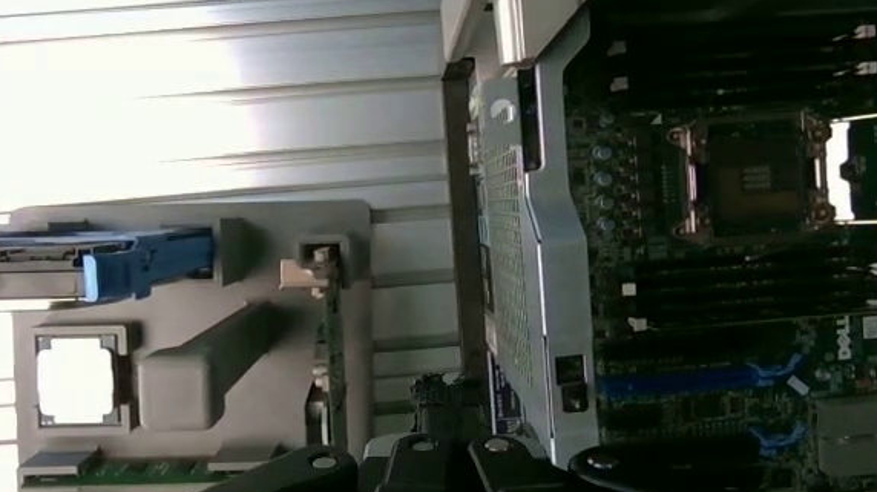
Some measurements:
From the camera's own point of view, is the square processor socket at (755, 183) toward its right or left?
Answer: right
If you covered the half of the photo that does show the square processor socket, which half would stay visible, right or left?
Answer: left
